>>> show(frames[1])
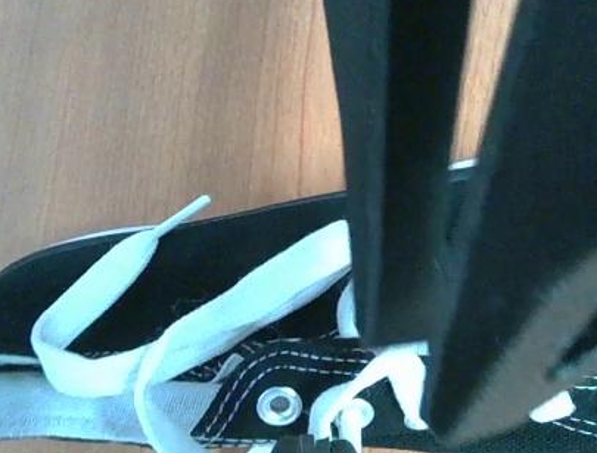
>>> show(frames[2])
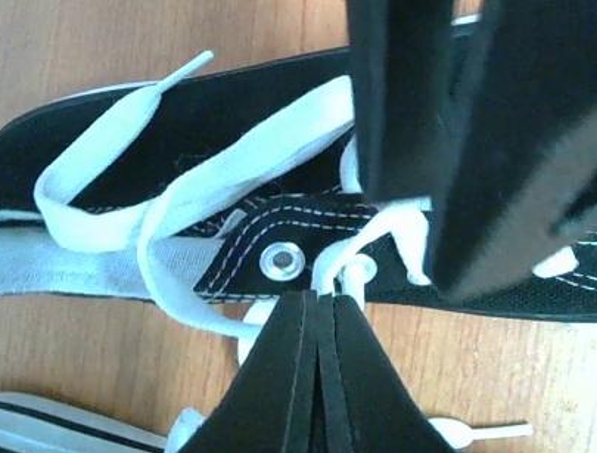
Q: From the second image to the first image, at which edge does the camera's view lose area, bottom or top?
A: bottom
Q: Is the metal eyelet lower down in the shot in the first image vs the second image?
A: yes
